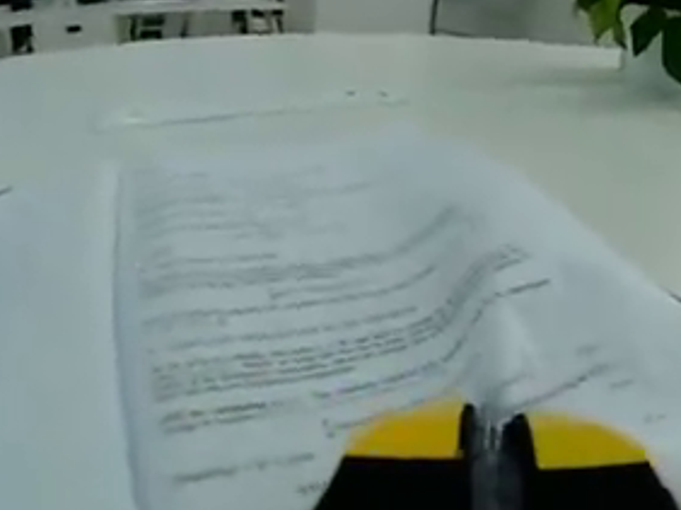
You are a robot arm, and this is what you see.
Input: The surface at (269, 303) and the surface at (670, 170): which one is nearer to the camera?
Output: surface at (269, 303)
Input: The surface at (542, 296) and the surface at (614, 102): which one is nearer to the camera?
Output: surface at (542, 296)
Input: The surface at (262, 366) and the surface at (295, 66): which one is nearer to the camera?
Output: surface at (262, 366)
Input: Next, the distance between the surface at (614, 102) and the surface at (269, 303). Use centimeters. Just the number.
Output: 52.9
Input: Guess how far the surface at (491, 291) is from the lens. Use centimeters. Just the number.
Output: 16.1
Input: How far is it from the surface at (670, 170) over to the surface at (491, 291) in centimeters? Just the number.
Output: 25.4
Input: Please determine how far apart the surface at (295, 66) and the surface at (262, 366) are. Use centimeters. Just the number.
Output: 54.9
